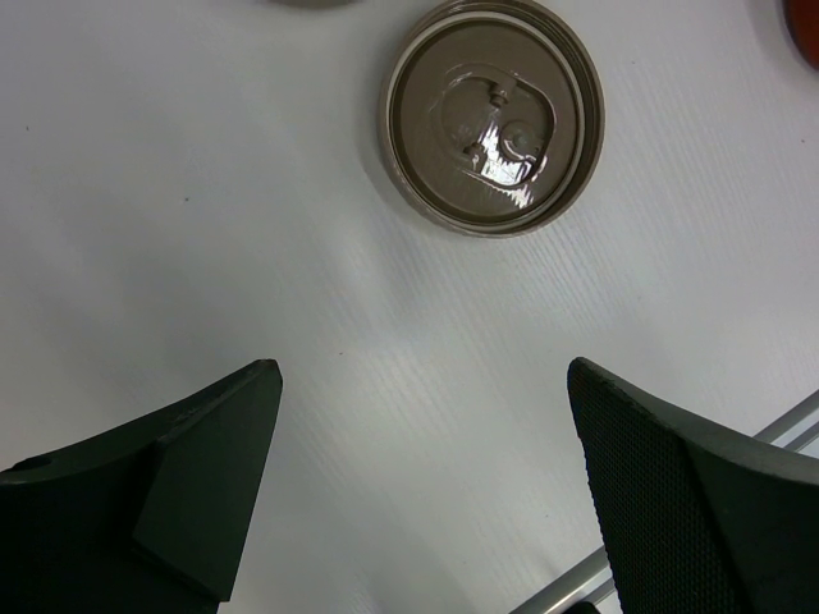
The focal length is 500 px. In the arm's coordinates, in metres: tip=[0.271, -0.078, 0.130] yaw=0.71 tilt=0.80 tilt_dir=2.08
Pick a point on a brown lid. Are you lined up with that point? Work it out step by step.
Brown lid: pixel (493, 115)
Going straight down, the gripper lands at: (377, 325)
Offset right in the image ≈ 0.061 m
Offset up in the image ≈ 0.107 m
Image right, in the arm's axes = (cos(yaw), sin(yaw)) = (cos(0.71), sin(0.71)) = (0.758, 0.652)
Image up, in the arm's axes = (-sin(yaw), cos(yaw)) = (-0.652, 0.758)
Move = offset right * image right + offset up * image up = 0.061 * (0.758, 0.652) + 0.107 * (-0.652, 0.758) = (-0.024, 0.121) m
Target = tip + move = (0.271, -0.078) + (-0.024, 0.121) = (0.247, 0.043) m
Length of the move = sqrt((-0.024)^2 + 0.121^2) = 0.123 m
Lined up (within 0.02 m)? 0.123 >= 0.02, so no
